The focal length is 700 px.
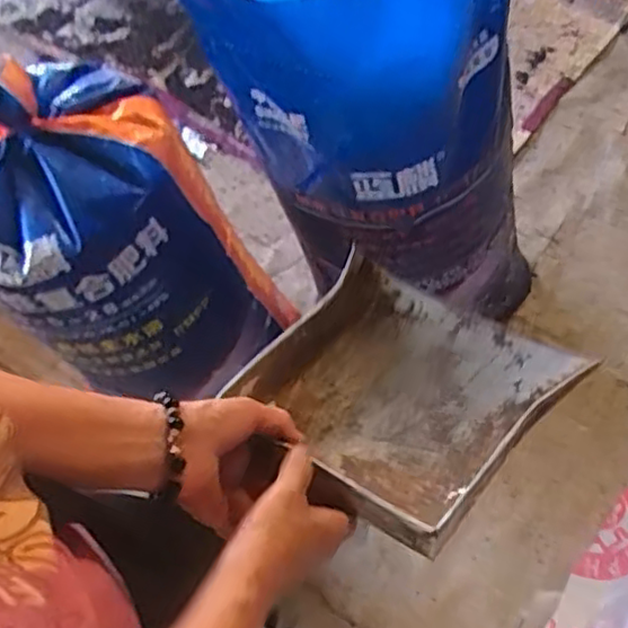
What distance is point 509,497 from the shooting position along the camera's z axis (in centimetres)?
116.5

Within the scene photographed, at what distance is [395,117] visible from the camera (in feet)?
2.36

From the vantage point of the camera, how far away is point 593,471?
1165mm

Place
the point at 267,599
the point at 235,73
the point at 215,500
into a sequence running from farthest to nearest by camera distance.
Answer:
the point at 235,73
the point at 215,500
the point at 267,599

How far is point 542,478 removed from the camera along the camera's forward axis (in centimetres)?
116.9

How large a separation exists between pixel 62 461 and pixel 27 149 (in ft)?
1.81

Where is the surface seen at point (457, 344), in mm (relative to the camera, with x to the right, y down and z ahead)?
(136, 29, 642)

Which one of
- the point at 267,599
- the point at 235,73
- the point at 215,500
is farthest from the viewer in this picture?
the point at 235,73

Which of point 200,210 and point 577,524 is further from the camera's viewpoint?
point 577,524

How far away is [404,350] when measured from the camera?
0.65 m

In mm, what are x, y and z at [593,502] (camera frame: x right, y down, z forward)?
(493, 334, 1146)

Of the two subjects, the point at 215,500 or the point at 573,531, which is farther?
the point at 573,531

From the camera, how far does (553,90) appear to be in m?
1.53

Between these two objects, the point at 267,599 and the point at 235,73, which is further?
the point at 235,73

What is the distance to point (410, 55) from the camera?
67.1 cm

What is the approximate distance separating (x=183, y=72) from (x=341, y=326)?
125.3cm

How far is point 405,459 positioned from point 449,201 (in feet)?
1.33

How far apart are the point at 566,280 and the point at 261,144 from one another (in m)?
0.75

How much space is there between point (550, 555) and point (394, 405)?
698 mm

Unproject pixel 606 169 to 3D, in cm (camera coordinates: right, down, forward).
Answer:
(62.2, -30.7, 141.4)

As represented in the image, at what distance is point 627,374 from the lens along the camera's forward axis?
123.7 cm

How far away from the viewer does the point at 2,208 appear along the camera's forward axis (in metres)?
0.89

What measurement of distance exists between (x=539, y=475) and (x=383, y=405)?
2.261ft
